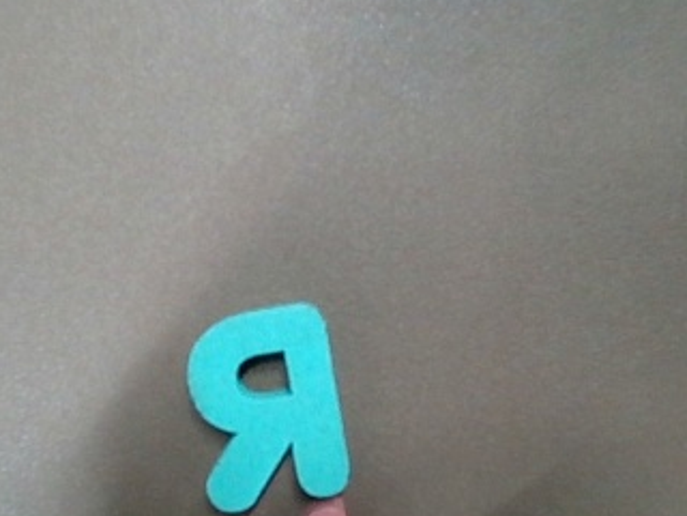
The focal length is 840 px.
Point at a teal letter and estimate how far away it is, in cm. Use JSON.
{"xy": [295, 418], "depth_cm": 14.5}
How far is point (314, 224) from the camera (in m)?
0.15
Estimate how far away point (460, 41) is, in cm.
14.8
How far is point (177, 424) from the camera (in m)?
0.15
